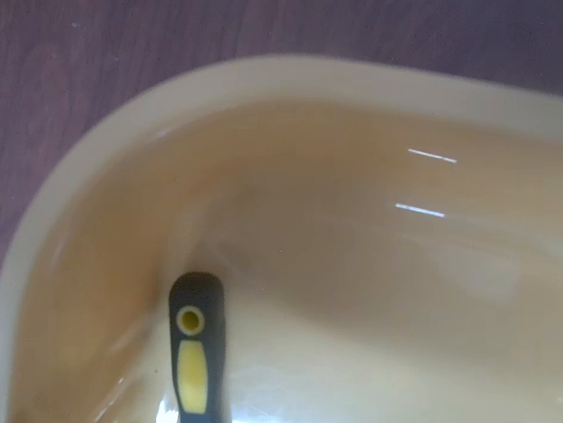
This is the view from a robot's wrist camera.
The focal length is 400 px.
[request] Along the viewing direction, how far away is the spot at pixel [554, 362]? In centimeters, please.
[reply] Roughly 13 centimeters
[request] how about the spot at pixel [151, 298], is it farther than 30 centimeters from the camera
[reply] No
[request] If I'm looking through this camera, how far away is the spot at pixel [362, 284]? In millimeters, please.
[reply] Roughly 126 millimeters
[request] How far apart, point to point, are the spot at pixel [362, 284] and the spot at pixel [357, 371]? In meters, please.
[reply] Roughly 0.03 meters
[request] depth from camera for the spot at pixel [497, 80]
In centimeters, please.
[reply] Roughly 12 centimeters
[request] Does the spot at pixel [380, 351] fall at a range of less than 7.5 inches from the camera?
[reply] Yes
